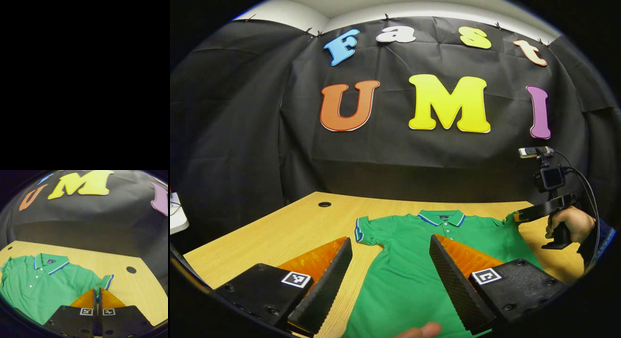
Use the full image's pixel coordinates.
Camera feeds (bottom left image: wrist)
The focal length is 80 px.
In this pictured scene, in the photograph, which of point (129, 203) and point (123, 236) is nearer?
point (129, 203)

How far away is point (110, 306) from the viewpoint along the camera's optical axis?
68 mm

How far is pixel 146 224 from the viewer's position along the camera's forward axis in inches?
9.40

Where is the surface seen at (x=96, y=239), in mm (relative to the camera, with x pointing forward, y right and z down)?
(374, 64, -87)

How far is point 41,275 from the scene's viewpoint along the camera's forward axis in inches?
9.05

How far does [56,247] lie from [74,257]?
0.528ft

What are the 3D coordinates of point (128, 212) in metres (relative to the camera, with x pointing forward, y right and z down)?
(0.239, 0.181, -0.211)

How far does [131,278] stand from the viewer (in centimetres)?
24.5

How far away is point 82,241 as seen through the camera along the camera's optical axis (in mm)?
399

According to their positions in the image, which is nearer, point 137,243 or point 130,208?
point 130,208

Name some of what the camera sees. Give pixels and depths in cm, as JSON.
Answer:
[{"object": "collar", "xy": [51, 263], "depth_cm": 30.0}]

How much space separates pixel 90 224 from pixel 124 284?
1.059ft

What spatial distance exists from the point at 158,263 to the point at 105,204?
1.677 feet

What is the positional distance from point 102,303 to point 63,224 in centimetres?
38.7

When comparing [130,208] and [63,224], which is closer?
[130,208]

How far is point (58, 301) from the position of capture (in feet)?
0.51

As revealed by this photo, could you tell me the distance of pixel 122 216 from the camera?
0.26m

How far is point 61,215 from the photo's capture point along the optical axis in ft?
1.04
